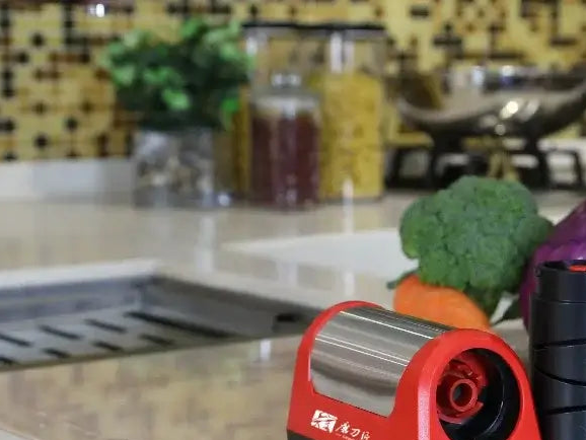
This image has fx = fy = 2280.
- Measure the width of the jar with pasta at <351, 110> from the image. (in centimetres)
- I'd estimate 8.1 centimetres.
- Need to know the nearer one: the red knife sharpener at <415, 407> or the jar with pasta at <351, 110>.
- That's the red knife sharpener.
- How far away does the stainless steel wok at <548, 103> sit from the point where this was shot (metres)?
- Its depth is about 3.142 metres.
